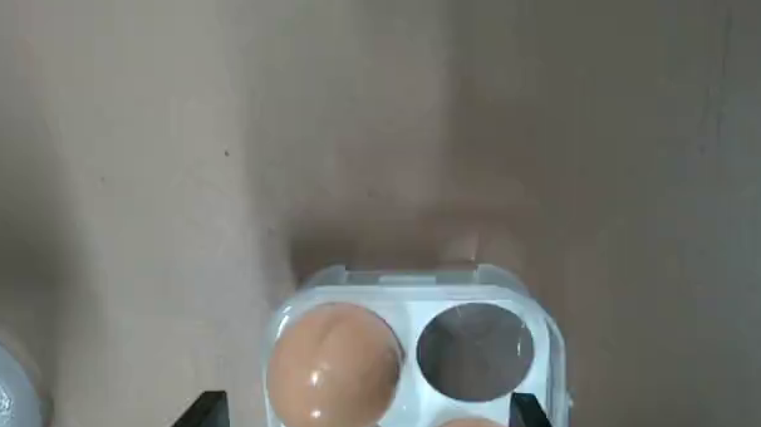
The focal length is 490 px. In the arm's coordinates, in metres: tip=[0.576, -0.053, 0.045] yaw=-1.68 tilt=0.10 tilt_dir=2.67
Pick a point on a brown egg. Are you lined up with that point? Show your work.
Brown egg: pixel (335, 362)
Spot straight below the gripper: (371, 402)
Error right in the picture ≈ -0.011 m
Error up in the picture ≈ 0.016 m
Picture right, in the arm's axes = (cos(yaw), sin(yaw)) = (cos(-1.68), sin(-1.68)) = (-0.109, -0.994)
Picture up, in the arm's axes = (-sin(yaw), cos(yaw)) = (0.994, -0.109)
Move = error right * picture right + error up * picture up = -0.011 * (-0.109, -0.994) + 0.016 * (0.994, -0.109) = (0.017, 0.009) m
New position = tip + move = (0.576, -0.053) + (0.017, 0.009) = (0.593, -0.044) m
Distance to move = sqrt(0.017^2 + 0.009^2) = 0.019 m
Lined up (within 0.02 m)? 0.019 < 0.02, so yes
